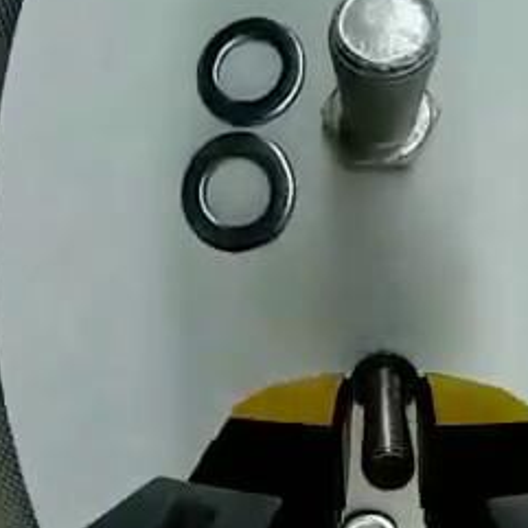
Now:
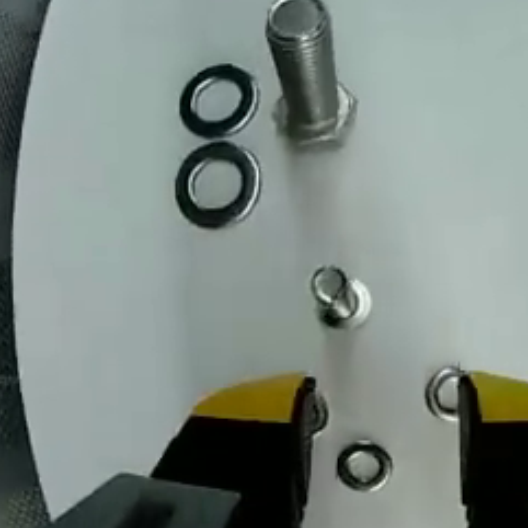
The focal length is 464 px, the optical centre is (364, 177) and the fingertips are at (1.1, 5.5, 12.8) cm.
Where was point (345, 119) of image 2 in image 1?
[420, 139]
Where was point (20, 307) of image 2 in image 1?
out of view
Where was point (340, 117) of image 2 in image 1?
[415, 136]
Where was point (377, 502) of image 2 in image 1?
out of view
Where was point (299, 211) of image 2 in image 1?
[339, 241]
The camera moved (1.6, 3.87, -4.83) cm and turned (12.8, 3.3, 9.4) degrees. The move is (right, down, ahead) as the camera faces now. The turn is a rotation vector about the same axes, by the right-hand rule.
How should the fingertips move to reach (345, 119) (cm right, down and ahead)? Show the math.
Same point in image 1: (420, 139)
Lens distortion: small
Without the rotation = (420, 139) rotated by (-12.8, -3.3, -9.4) degrees = (395, 236)
Shift in y = 236 - 119 = 117 px
Pixels from centre = 236 - 177 = 59 px
Depth = (focal length × move down - pixels from centre × move ahead) / shift = (464 × 3.87 - 59 × (-4.83)) / 117 = (1795.68 - (-284.97)) / 117 = 2080.65 / 117 = 17.8 cm
Right of the camera = (x - centre x) × depth / focal length = (345 - 364) × 17.8 / 464 = -0.7 cm
Down from the camera = (y - centre y) × depth / focal length = (119 - 177) × 17.8 / 464 = -2.2 cm
Offset = (right, down, depth) - fingertips = (-0.7, -2.2, 17.8) - (1.1, 5.5, 12.8) = (-1.8, -7.7, 5.0) cm
Between the fingers? no
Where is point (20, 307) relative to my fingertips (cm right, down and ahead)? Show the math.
Same point in image 1: out of view, so can't triangulate
Depth by eye ≈ 16.0 cm
Right of the camera ≈ -15.5 cm
Down from the camera ≈ 5.9 cm
Offset = (right, down, depth) - fingertips = (-15.5, 5.9, 16.0) - (1.1, 5.5, 12.8) = (-16.6, 0.4, 3.2) cm
Between the fingers? no
